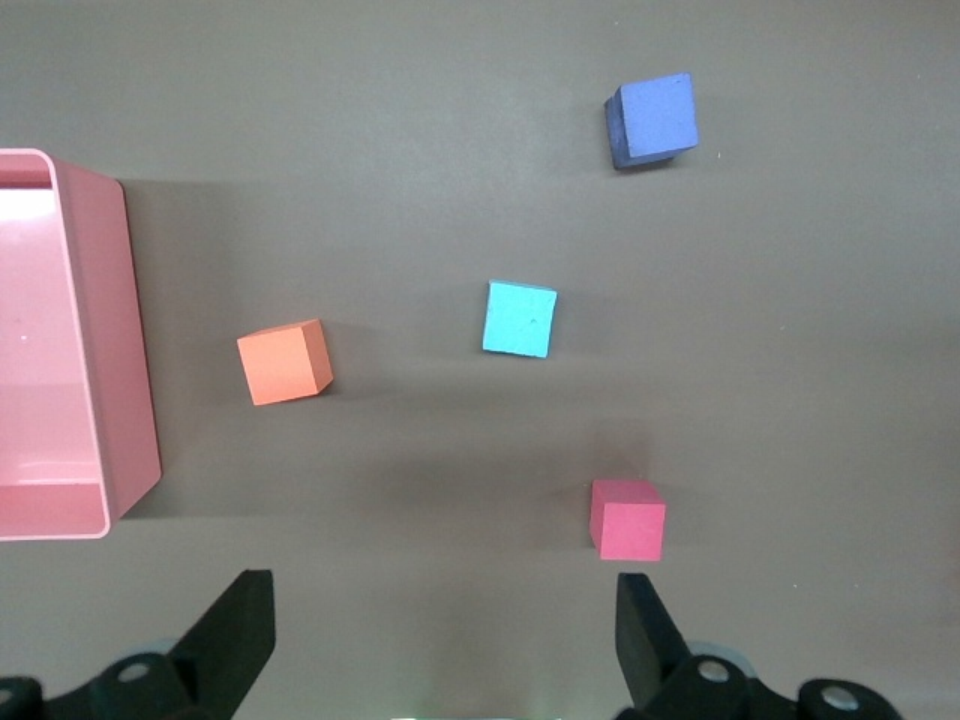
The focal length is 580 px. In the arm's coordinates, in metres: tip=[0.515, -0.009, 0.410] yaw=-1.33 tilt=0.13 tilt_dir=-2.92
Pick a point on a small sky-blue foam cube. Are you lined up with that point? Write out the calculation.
Small sky-blue foam cube: pixel (518, 326)
Spot straight below the gripper: (475, 336)
Gap right in the picture ≈ 0.038 m
Gap up in the picture ≈ 0.018 m
Picture right, in the arm's axes = (cos(yaw), sin(yaw)) = (cos(-1.33), sin(-1.33)) = (0.238, -0.971)
Picture up, in the arm's axes = (-sin(yaw), cos(yaw)) = (0.971, 0.238)
Move = gap right * picture right + gap up * picture up = 0.038 * (0.238, -0.971) + 0.018 * (0.971, 0.238) = (0.027, -0.033) m
New position = tip + move = (0.515, -0.009) + (0.027, -0.033) = (0.542, -0.042) m
Distance to move = sqrt(0.027^2 + (-0.033)^2) = 0.043 m
Lined up (within 0.02 m)? 0.043 >= 0.02, so no
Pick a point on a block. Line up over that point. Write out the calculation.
Block: pixel (651, 113)
Spot straight below the gripper: (475, 336)
Gap right in the picture ≈ 0.150 m
Gap up in the picture ≈ 0.194 m
Picture right, in the arm's axes = (cos(yaw), sin(yaw)) = (cos(-1.33), sin(-1.33)) = (0.238, -0.971)
Picture up, in the arm's axes = (-sin(yaw), cos(yaw)) = (0.971, 0.238)
Move = gap right * picture right + gap up * picture up = 0.150 * (0.238, -0.971) + 0.194 * (0.971, 0.238) = (0.224, -0.099) m
New position = tip + move = (0.515, -0.009) + (0.224, -0.099) = (0.739, -0.108) m
Distance to move = sqrt(0.224^2 + (-0.099)^2) = 0.245 m
Lined up to begin with (within 0.02 m)? 0.245 >= 0.02, so no
